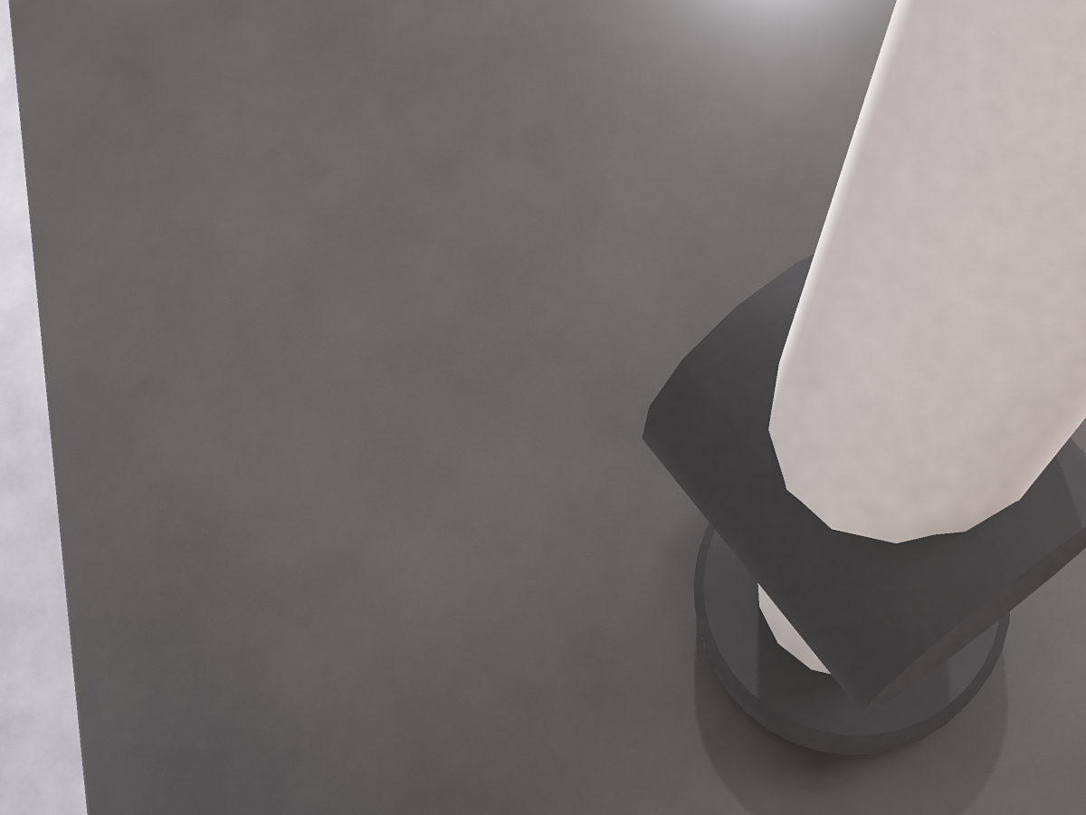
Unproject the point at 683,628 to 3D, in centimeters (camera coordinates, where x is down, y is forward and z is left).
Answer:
(9.0, 58.1, -5.7)

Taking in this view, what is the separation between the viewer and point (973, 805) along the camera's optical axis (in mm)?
542

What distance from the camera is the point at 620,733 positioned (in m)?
0.571

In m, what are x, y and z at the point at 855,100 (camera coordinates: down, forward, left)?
(-0.139, 0.648, -0.142)

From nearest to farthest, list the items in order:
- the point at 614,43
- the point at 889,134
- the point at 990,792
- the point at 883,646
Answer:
the point at 889,134, the point at 883,646, the point at 990,792, the point at 614,43

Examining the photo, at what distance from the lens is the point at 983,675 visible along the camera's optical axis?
0.526 metres

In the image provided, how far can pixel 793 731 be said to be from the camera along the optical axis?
0.530 metres

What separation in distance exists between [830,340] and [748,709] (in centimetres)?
27.4

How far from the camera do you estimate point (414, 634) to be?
1.961 ft

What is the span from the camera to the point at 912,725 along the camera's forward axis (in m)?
0.522

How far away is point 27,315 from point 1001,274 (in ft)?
4.297

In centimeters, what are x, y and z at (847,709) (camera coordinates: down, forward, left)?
(11.2, 52.7, -11.2)

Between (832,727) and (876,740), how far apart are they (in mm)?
17

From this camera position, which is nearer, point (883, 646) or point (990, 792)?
point (883, 646)

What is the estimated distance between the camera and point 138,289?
26.51 inches

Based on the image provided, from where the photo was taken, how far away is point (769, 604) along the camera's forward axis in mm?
500

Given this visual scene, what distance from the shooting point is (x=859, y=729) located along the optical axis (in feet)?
1.720

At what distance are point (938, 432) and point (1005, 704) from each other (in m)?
0.293

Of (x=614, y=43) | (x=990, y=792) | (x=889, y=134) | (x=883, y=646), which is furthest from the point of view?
(x=614, y=43)

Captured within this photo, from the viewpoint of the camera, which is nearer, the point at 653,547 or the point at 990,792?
the point at 990,792

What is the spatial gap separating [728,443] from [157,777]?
33.4 cm

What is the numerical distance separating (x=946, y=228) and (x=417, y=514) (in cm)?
39.8

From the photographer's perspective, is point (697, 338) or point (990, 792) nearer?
point (990, 792)
